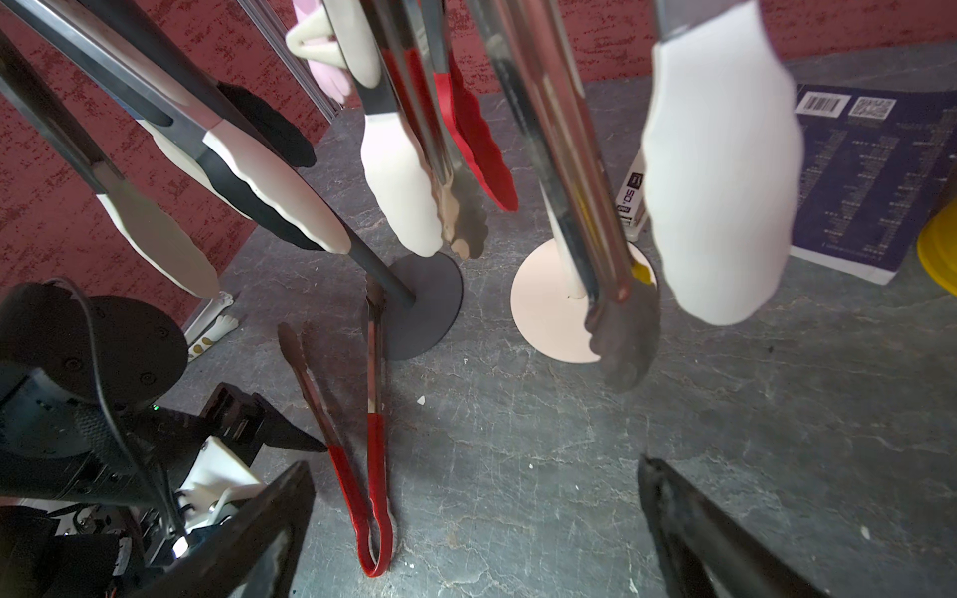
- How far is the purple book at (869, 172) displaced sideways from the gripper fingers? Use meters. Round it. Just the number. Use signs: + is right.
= 0.33
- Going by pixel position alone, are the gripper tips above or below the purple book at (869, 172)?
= below
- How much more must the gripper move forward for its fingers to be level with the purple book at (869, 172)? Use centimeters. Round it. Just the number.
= 24
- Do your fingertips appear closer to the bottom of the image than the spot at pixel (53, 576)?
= no
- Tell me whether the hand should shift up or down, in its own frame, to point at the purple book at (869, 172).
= up
